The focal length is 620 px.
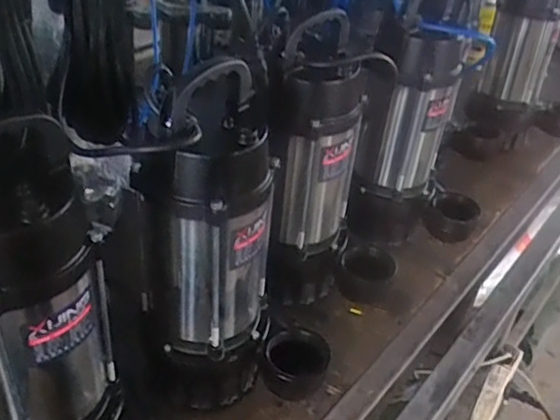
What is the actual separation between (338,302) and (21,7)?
0.554 meters

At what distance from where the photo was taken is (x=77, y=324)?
1.669 feet

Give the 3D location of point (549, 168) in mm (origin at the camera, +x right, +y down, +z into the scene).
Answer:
(583, -90, 1343)

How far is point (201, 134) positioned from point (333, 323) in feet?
1.362

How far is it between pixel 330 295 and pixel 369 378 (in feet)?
0.475

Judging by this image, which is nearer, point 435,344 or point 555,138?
point 435,344

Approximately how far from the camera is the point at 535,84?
1389 mm

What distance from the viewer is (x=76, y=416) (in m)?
0.580

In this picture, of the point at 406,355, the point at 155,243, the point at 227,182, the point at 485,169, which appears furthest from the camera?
the point at 485,169

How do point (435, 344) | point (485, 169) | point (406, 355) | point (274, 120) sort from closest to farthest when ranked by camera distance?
point (274, 120) < point (406, 355) < point (435, 344) < point (485, 169)

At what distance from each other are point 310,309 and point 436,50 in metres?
0.387

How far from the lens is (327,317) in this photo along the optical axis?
85.8cm

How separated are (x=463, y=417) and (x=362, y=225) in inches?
17.08

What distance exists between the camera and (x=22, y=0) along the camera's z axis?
0.509 m

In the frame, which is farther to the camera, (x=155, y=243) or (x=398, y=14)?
(x=398, y=14)

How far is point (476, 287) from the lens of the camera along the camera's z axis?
3.249 feet

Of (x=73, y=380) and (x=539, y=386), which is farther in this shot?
(x=539, y=386)

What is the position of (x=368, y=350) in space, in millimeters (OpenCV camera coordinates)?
(116, 186, 814)

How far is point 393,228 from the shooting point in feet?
3.130

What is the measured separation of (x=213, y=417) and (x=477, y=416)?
1.888 ft

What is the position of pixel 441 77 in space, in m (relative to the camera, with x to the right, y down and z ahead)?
(0.218, -0.178, 0.836)

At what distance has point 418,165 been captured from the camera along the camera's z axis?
95.1 centimetres

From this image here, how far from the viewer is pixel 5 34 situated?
0.514 m
